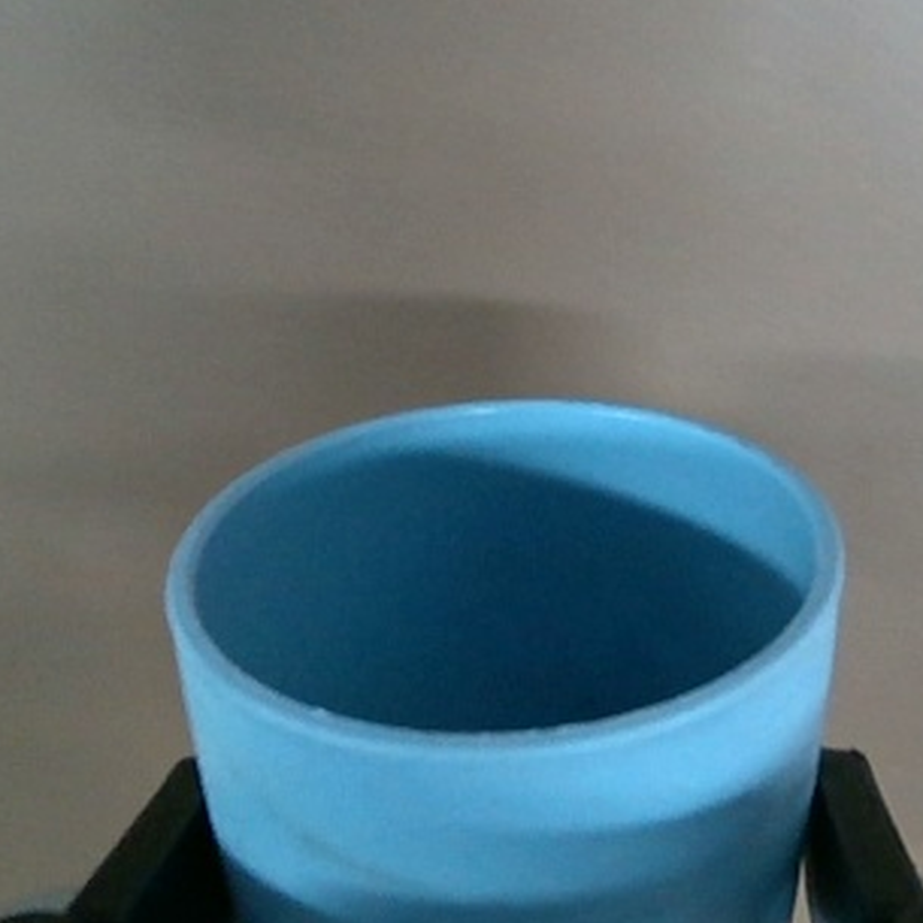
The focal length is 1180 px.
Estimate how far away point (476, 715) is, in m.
0.185
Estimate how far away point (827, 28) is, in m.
0.209
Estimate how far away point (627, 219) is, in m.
0.223
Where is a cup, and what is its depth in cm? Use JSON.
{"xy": [509, 646], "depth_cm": 18.3}
